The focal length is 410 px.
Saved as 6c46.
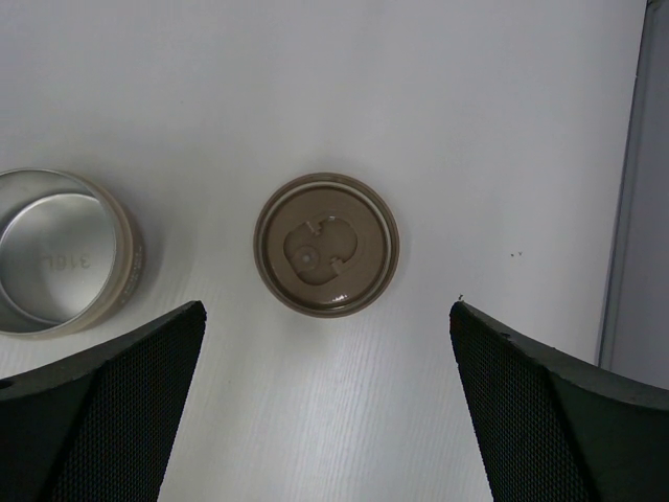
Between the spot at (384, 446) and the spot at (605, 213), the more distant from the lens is the spot at (605, 213).
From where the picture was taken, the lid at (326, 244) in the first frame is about 332 mm away.
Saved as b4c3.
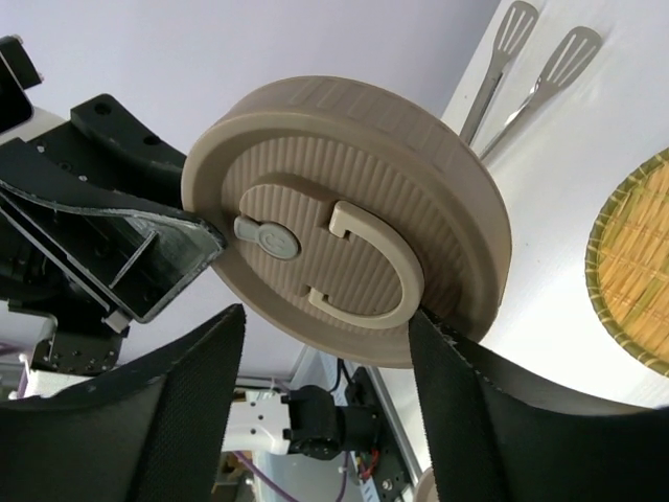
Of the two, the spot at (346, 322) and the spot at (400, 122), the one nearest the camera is the spot at (400, 122).
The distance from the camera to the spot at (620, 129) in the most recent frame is 366 mm.
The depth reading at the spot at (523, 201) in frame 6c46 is 368 mm.
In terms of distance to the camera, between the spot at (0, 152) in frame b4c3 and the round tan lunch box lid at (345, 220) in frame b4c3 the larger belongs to the spot at (0, 152) in frame b4c3.
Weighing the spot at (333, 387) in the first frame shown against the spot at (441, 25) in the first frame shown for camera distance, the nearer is the spot at (333, 387) in the first frame shown.
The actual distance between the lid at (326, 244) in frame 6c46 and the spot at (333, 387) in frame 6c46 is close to 115 mm.
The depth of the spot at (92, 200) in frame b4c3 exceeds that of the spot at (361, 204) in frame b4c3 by 49 mm.
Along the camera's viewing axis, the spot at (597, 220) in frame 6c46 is 375 mm out.
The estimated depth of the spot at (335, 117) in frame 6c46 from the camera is 356 mm.
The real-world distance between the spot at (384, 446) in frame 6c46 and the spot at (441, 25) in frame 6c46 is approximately 376 mm.
